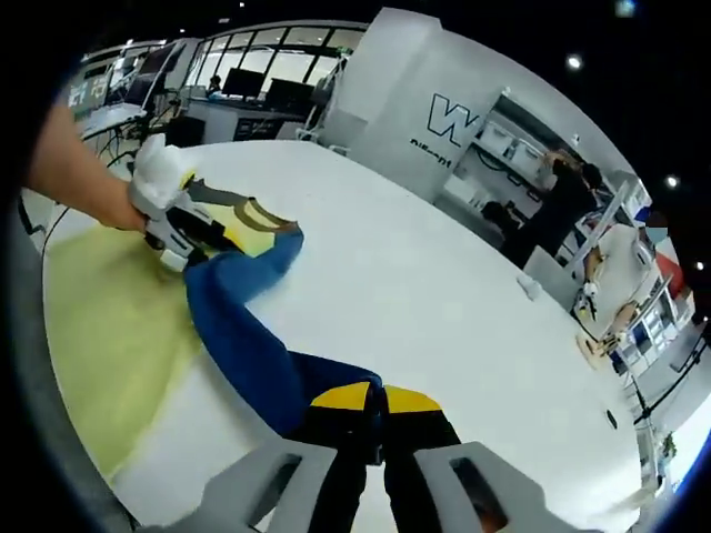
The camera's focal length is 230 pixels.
nearer of pixel <400, 348> and the blue sleeve at <239, 333>: the blue sleeve at <239, 333>
estimated depth of pixel <243, 241>: 31.1 centimeters
pixel <351, 221> vs pixel <270, 307> nearer: pixel <270, 307>
spatial distance pixel <479, 340> to the blue sleeve at <239, 333>: 38.4 centimeters
pixel <479, 340> z distance from camera: 38.5 centimeters
